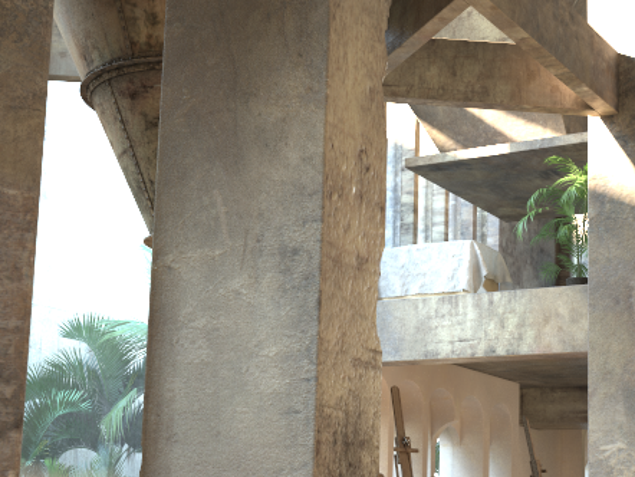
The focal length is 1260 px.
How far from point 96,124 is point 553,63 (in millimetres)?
47067

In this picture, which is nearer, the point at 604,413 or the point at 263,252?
the point at 263,252

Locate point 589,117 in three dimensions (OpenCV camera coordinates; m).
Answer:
(2.81, -1.24, 13.12)

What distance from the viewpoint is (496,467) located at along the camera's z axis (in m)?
19.7

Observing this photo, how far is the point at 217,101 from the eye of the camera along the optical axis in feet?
22.3

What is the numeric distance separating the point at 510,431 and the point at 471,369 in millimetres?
1670

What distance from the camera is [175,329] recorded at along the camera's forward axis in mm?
6613

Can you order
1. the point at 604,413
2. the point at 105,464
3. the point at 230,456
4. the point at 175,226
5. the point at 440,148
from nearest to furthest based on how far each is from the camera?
the point at 230,456, the point at 175,226, the point at 604,413, the point at 440,148, the point at 105,464

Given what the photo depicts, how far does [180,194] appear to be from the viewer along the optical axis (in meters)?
6.79

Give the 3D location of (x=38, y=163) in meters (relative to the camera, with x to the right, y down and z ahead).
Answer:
(-1.46, -0.39, 6.63)

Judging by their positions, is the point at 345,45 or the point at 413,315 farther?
the point at 413,315

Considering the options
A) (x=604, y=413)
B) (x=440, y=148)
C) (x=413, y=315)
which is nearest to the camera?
(x=604, y=413)

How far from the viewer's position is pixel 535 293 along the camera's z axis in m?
13.4

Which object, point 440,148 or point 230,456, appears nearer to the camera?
point 230,456

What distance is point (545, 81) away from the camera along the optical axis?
12.9 metres

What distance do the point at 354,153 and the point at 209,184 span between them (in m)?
0.79

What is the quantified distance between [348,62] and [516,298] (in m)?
7.38

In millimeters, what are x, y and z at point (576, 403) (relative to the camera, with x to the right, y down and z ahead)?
(4172, 2651, 20153)

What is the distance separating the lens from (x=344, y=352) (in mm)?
6296

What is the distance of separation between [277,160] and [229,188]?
32cm

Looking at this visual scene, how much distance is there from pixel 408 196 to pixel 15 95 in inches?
464

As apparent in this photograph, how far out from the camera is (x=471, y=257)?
14.6m

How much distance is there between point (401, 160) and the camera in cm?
1830
